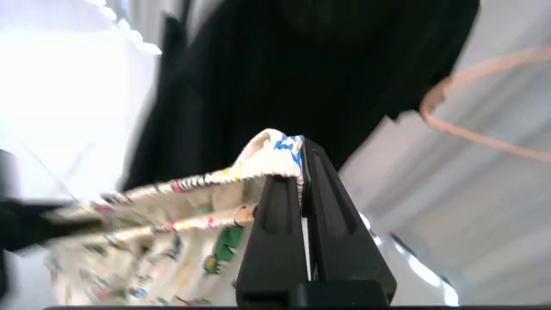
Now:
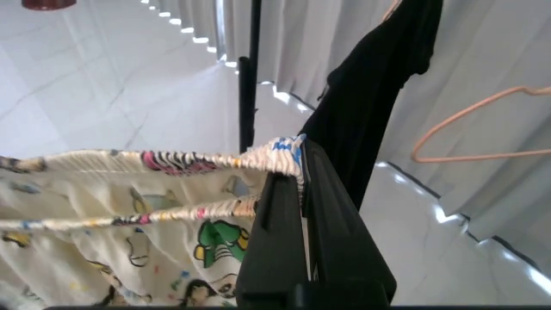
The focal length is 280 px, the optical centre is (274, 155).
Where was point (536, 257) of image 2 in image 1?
[419, 248]
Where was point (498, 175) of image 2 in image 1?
[400, 178]
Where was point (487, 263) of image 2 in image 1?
[384, 257]
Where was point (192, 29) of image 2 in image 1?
out of view
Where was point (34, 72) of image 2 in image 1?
out of view
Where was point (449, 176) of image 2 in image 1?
[359, 177]
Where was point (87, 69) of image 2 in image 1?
out of view
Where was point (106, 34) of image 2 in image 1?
out of view
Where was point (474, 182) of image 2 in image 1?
[380, 184]
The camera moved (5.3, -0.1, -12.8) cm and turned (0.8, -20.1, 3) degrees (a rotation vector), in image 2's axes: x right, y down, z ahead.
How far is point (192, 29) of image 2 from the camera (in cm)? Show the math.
Same point in image 1: out of view, so can't triangulate
Depth: about 221.0 cm
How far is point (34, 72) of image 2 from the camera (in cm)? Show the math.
Same point in image 1: out of view, so can't triangulate
Depth: about 174.6 cm
